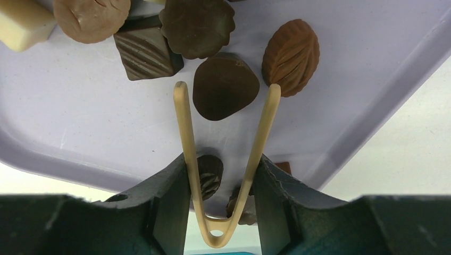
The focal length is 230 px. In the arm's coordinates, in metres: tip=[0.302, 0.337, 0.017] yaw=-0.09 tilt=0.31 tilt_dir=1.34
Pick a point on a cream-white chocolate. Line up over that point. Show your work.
Cream-white chocolate: at (27, 20)
Spot straight below the gripper: (221, 150)
Gap right in the picture ≈ -0.081 m
Gap up in the picture ≈ 0.081 m
Picture right, in the arm's axes = (cos(yaw), sin(yaw)) = (cos(-0.09), sin(-0.09)) = (0.996, -0.090)
Picture up, in the arm's axes = (-sin(yaw), cos(yaw)) = (0.090, 0.996)
Move = gap right × picture right + gap up × picture up = -0.081 × (0.996, -0.090) + 0.081 × (0.090, 0.996) = (-0.073, 0.088) m
New position = tip + move = (0.302, 0.337) + (-0.073, 0.088) = (0.229, 0.425) m
Length of the move = √((-0.073)² + 0.088²) = 0.114 m
Lined up before the move (within 0.02 m)? 0.114 ≥ 0.02, so no
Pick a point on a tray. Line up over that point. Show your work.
Tray: at (90, 131)
Spot straight below the gripper: (221, 150)
Gap right in the picture ≈ -0.083 m
Gap up in the picture ≈ 0.016 m
Picture right, in the arm's axes = (cos(yaw), sin(yaw)) = (cos(-0.09), sin(-0.09)) = (0.996, -0.090)
Picture up, in the arm's axes = (-sin(yaw), cos(yaw)) = (0.090, 0.996)
Move = gap right × picture right + gap up × picture up = -0.083 × (0.996, -0.090) + 0.016 × (0.090, 0.996) = (-0.081, 0.023) m
New position = tip + move = (0.302, 0.337) + (-0.081, 0.023) = (0.221, 0.360) m
Length of the move = √((-0.081)² + 0.023²) = 0.084 m
Lined up before the move (within 0.02 m)? 0.084 ≥ 0.02, so no
